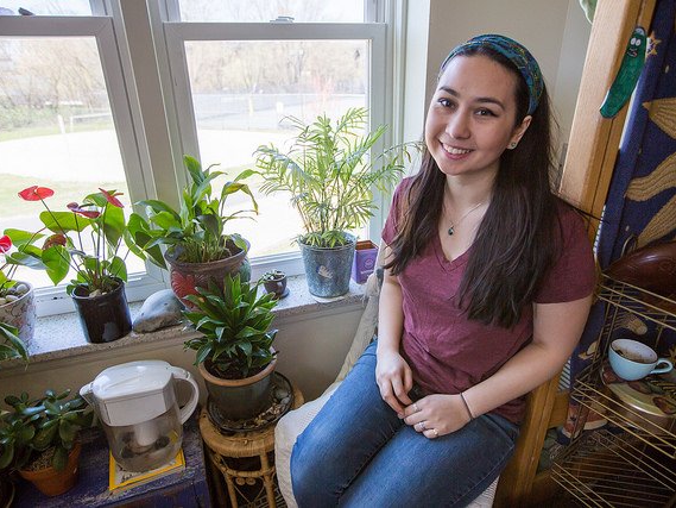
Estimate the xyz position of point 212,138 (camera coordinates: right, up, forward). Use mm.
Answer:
(-423, 387, 1359)

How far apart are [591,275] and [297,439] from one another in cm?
79

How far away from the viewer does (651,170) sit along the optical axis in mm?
831

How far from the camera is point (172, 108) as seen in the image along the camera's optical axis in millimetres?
1266

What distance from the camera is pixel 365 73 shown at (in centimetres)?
143

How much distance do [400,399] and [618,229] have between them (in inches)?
24.2

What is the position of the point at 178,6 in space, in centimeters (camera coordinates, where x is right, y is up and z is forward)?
(-47, 73, 119)

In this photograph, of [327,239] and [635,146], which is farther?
[327,239]

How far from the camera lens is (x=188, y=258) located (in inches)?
47.0

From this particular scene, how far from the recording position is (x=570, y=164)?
879 mm

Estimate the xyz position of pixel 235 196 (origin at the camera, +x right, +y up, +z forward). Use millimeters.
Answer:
(-360, 201, 1426)

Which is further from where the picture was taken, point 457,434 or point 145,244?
point 145,244

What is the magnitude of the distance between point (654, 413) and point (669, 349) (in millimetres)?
249

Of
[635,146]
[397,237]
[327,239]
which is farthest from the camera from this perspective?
[327,239]

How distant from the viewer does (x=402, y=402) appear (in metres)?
0.99

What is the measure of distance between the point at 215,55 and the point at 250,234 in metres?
0.62

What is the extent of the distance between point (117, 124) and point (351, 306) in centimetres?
97

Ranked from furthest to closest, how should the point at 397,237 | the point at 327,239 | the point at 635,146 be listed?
the point at 327,239
the point at 397,237
the point at 635,146

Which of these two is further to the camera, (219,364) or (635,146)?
(219,364)

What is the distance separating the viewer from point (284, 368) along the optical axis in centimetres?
151

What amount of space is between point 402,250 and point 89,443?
43.4 inches

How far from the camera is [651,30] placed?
29.6 inches

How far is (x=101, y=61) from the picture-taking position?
117 centimetres
